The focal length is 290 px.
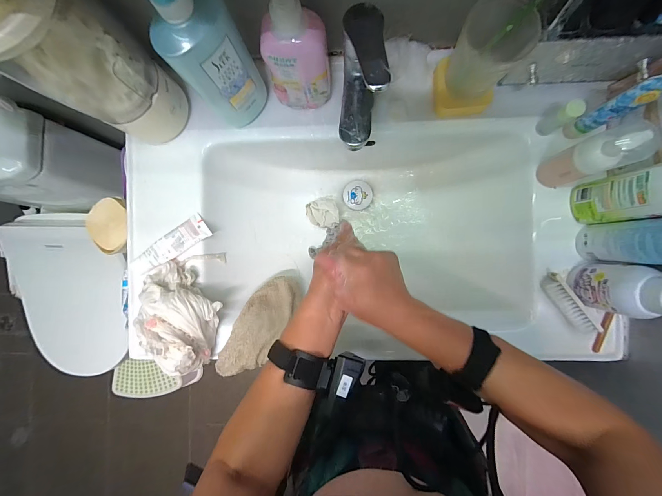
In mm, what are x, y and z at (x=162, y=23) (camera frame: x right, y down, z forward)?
(-170, -226, 288)

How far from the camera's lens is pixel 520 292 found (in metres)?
0.47

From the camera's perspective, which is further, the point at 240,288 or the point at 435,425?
the point at 240,288

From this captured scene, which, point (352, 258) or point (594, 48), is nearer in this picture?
point (352, 258)

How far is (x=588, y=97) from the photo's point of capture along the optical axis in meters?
0.47

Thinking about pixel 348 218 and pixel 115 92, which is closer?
pixel 115 92

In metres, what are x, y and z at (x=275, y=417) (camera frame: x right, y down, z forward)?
(-0.059, 0.177, 0.299)

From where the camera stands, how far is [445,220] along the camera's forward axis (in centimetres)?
57.9

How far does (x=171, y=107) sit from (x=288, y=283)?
0.35 metres

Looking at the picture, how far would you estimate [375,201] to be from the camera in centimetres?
62.2

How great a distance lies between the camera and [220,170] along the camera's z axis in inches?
20.66

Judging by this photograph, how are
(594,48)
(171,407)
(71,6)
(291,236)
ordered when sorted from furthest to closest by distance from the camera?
(171,407), (291,236), (594,48), (71,6)

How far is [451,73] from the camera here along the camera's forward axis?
1.396 ft

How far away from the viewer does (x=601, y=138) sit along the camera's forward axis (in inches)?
13.64

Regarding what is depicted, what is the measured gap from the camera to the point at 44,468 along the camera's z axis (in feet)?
4.98

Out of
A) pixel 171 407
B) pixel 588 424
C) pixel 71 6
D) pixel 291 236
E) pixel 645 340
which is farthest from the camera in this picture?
pixel 171 407

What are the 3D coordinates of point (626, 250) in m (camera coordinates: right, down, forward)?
(0.388, 0.003, 0.374)

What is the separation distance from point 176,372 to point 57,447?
1.93 meters

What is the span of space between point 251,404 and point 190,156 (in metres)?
0.43

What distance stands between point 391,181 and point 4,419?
7.153 ft

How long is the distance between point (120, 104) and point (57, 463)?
85.02 inches

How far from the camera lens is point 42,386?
148.4cm

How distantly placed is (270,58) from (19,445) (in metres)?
2.21
